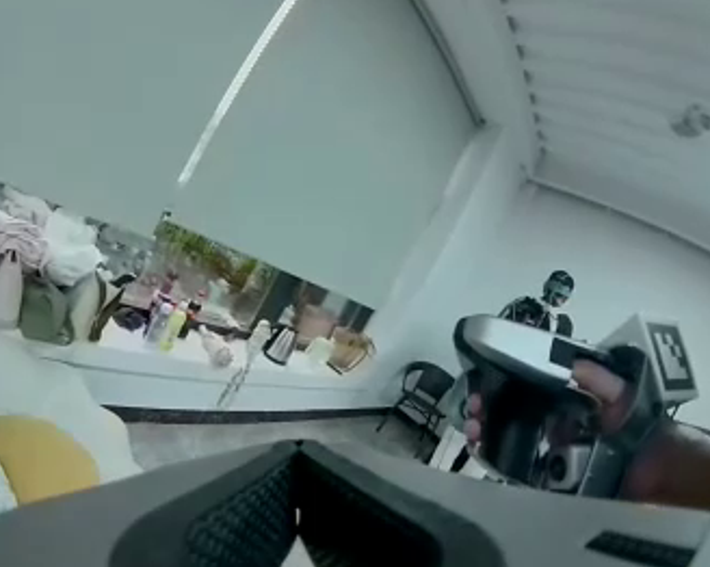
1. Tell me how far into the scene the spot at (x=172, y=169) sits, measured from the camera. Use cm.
Around 106.0 centimetres.
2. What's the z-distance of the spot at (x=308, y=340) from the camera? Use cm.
I'd estimate 215.1 centimetres.
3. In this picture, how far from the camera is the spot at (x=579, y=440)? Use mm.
201 millimetres or so.
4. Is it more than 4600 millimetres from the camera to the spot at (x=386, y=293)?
no
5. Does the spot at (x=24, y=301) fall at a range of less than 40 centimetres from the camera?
no
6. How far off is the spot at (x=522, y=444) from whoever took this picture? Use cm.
That's 21.1 centimetres.
